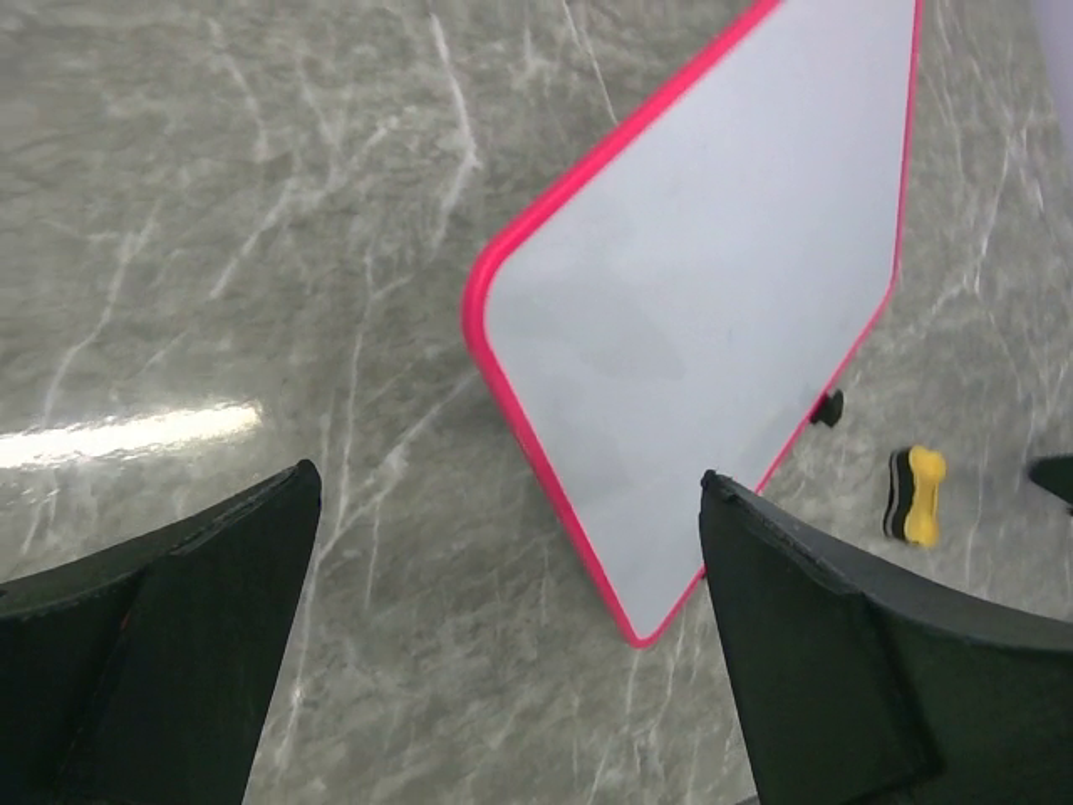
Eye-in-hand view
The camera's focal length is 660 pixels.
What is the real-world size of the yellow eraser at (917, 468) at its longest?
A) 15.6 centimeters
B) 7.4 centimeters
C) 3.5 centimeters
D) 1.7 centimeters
B) 7.4 centimeters
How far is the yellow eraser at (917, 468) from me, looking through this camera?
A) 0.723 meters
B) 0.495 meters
B) 0.495 meters
